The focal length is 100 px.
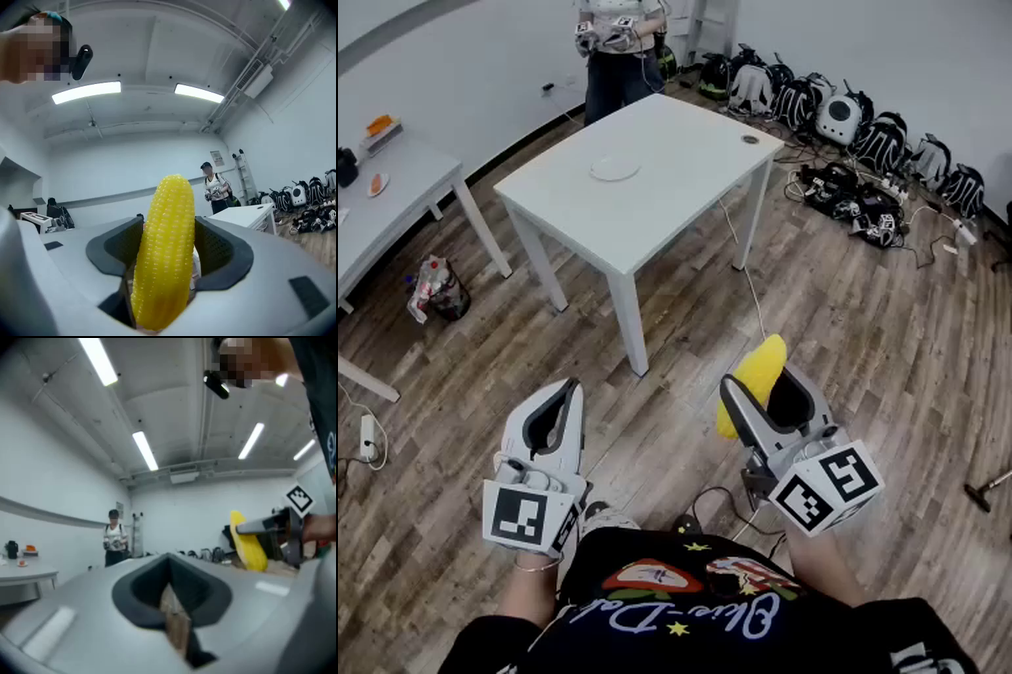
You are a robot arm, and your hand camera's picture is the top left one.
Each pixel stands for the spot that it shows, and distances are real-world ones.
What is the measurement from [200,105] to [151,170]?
2259mm

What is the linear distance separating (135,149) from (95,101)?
1493 mm

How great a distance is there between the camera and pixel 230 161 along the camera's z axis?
119.41 inches

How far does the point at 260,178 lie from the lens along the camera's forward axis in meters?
2.233

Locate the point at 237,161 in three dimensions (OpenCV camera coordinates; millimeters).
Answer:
(2314, -229, 2885)

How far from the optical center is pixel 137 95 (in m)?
1.853

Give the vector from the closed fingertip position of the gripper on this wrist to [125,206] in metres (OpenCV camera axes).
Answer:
(-0.952, 0.818, 1.960)

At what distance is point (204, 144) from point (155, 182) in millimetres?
1982

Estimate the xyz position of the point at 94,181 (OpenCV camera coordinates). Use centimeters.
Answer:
(-173.5, 33.4, 203.2)

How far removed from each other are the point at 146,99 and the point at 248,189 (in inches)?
150.04

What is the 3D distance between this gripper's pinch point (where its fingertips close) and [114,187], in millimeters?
2369

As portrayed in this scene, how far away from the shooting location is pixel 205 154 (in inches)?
115.17

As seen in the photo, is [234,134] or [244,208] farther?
[234,134]

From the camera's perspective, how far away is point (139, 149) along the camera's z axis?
8.345 feet

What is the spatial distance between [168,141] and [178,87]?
149.0 cm

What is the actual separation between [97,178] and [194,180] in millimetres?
2482

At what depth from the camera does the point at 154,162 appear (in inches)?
98.02

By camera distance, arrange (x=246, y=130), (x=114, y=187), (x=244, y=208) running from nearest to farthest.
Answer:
(x=244, y=208)
(x=114, y=187)
(x=246, y=130)

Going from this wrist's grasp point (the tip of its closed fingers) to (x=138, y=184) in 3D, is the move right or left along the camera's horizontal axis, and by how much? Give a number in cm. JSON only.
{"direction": "left", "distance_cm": 67.3}

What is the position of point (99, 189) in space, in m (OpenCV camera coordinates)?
(-1.587, 0.494, 2.005)

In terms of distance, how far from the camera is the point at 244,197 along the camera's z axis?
2632mm

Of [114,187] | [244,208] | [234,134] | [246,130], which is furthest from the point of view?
[234,134]

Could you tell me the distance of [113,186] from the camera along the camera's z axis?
2.103 metres

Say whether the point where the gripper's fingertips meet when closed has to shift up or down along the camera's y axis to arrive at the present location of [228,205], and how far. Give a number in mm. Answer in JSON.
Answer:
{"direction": "down", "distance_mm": 564}

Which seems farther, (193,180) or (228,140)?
(228,140)

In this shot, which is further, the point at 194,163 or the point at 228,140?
the point at 228,140

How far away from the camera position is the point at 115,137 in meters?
2.525
